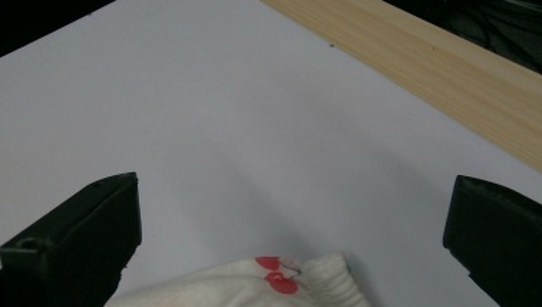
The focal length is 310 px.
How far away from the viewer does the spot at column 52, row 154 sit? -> 204 millimetres
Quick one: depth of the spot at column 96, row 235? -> 65 millimetres
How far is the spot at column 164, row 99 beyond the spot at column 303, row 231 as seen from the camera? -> 63 millimetres
